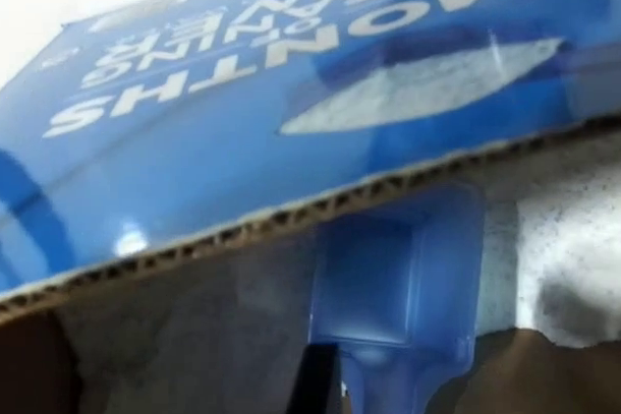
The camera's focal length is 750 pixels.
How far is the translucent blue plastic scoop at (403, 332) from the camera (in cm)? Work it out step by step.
True size ≈ 6.0 cm
Endpoints: (311, 325), (473, 338)
Size in the image = √((473 - 311)² + (338 - 325)²) = 163 px
Distance = focal length × true size / size in the image = 750 × 6.0 / 163 = 27.6 cm
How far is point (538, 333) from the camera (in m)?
0.31
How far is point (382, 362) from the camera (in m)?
0.27
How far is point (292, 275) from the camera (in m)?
0.29
